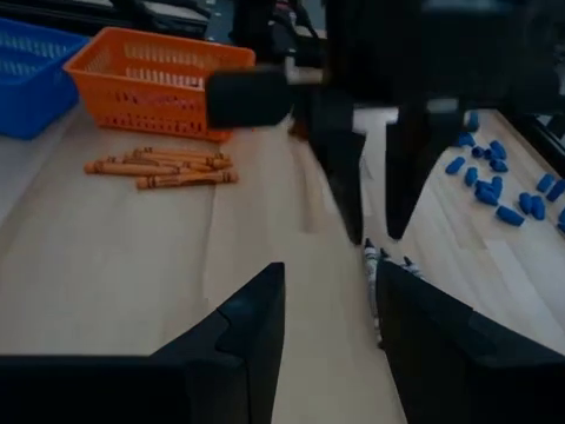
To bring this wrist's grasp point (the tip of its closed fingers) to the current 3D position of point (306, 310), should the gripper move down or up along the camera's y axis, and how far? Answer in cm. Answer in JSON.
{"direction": "down", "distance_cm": 4.4}

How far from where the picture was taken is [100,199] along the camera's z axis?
29.1 cm

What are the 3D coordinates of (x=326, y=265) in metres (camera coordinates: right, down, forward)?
(0.032, 0.039, 0.276)

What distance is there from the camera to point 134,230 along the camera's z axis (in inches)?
10.76

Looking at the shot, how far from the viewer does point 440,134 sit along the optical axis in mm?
200

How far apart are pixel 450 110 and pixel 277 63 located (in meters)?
0.37

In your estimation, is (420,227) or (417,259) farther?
(420,227)

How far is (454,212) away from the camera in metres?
0.35

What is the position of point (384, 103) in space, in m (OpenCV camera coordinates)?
(0.051, -0.055, 0.191)

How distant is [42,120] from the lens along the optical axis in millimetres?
336

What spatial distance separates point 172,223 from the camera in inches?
11.18

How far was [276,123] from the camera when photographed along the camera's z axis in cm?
18.0

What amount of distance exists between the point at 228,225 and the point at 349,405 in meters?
0.15

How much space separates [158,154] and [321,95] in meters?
0.19

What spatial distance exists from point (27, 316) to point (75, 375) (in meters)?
0.22

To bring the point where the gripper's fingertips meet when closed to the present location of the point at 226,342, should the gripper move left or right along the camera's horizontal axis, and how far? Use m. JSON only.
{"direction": "left", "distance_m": 0.023}

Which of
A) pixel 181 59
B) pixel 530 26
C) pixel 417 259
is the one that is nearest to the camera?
pixel 530 26

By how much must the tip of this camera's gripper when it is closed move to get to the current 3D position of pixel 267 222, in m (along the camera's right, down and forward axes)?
(-0.025, -0.011, 0.192)

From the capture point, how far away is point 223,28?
1.779 feet

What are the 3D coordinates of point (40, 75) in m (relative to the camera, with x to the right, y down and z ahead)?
(-0.194, -0.109, 0.309)

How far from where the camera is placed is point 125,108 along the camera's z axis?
1.126 ft

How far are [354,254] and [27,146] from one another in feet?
0.93

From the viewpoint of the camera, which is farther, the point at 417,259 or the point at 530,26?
the point at 417,259

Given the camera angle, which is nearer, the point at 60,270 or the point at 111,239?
the point at 60,270

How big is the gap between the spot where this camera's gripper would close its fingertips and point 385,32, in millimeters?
112

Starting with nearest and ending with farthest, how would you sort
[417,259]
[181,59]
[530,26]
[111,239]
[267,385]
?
[267,385] → [530,26] → [111,239] → [417,259] → [181,59]

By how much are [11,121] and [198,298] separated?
0.22 m
